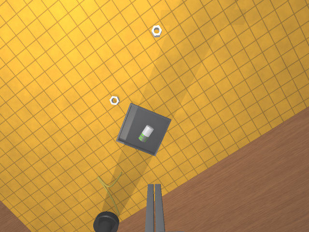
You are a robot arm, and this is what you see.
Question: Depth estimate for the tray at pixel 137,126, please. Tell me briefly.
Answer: Roughly 429 mm from the viewpoint.

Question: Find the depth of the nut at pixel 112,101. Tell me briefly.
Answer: Maybe 410 mm.

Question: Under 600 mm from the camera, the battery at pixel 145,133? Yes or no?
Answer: yes

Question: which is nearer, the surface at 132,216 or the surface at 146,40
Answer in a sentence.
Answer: Pretty sure it's the surface at 146,40.

